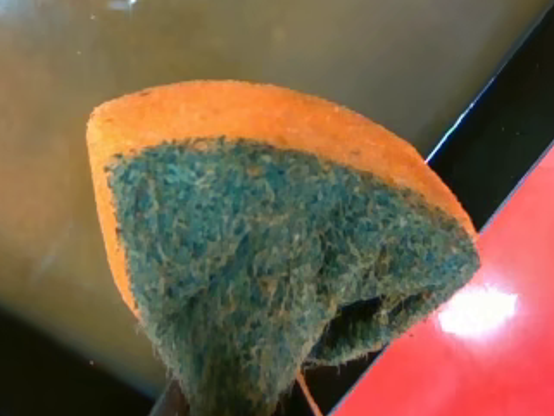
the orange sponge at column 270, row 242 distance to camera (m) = 0.068
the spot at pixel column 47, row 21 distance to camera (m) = 0.149
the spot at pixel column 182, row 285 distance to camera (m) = 0.068
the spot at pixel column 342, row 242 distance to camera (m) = 0.072
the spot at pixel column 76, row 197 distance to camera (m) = 0.165
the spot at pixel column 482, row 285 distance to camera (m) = 0.206
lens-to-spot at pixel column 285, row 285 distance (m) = 0.069
